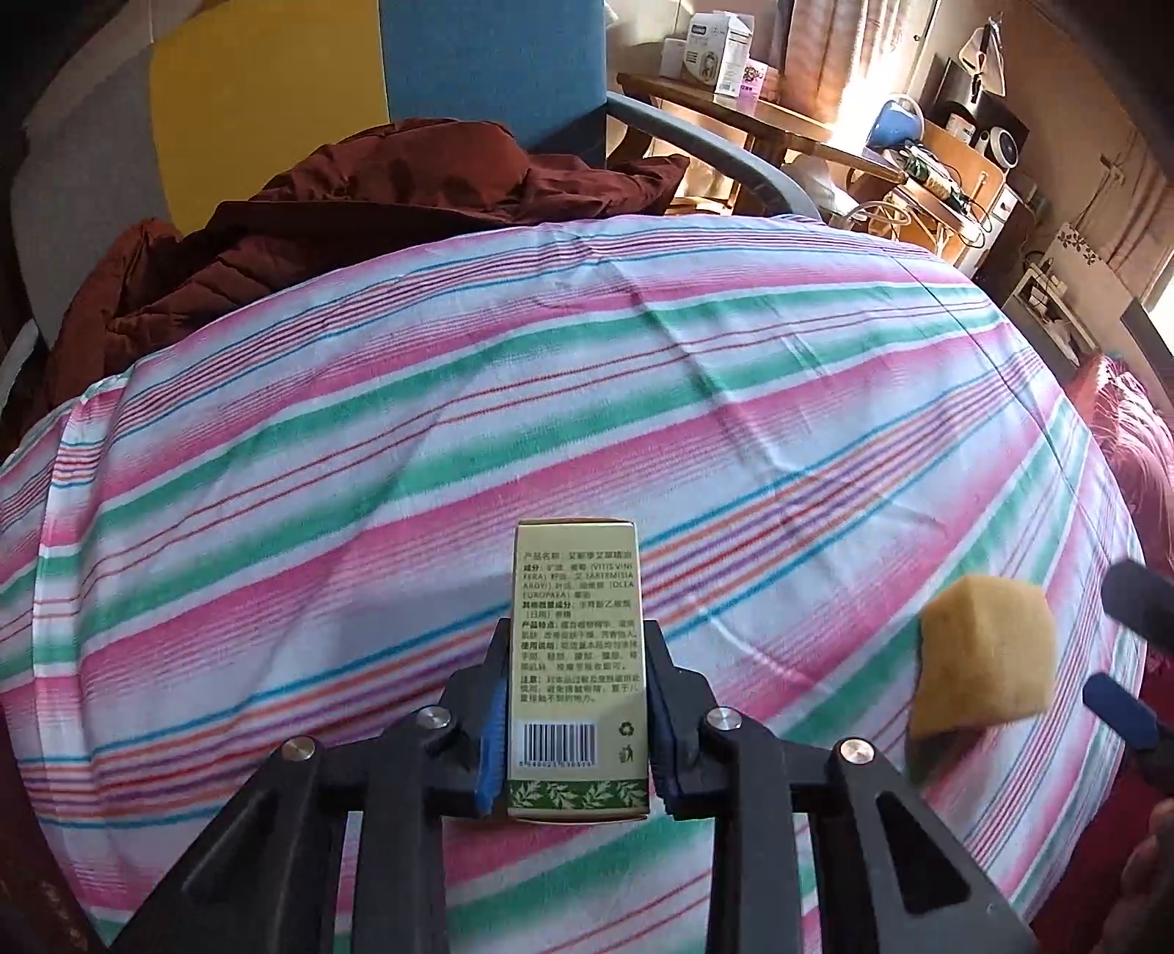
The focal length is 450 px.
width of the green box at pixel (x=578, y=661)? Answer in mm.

around 28 mm

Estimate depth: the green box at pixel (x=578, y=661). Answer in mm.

around 90 mm

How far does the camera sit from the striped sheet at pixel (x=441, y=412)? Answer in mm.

around 162 mm

